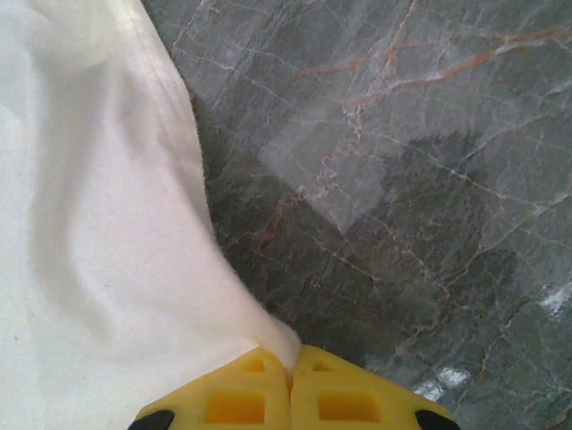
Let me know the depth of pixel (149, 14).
13 centimeters
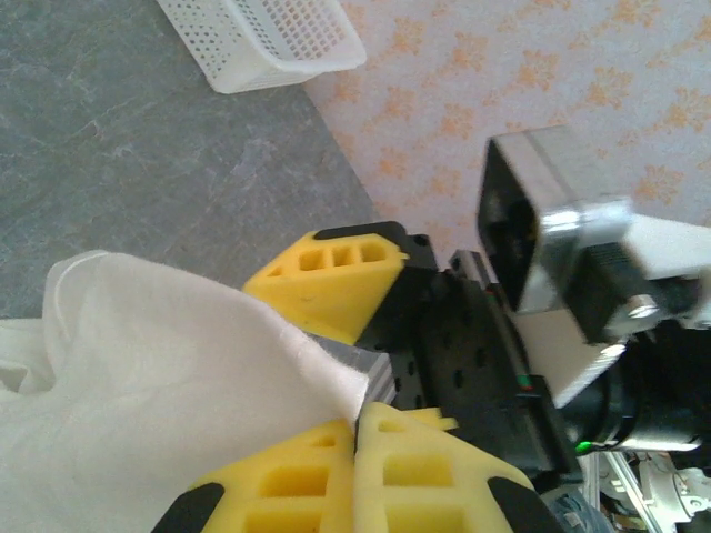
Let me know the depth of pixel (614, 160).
58 centimeters
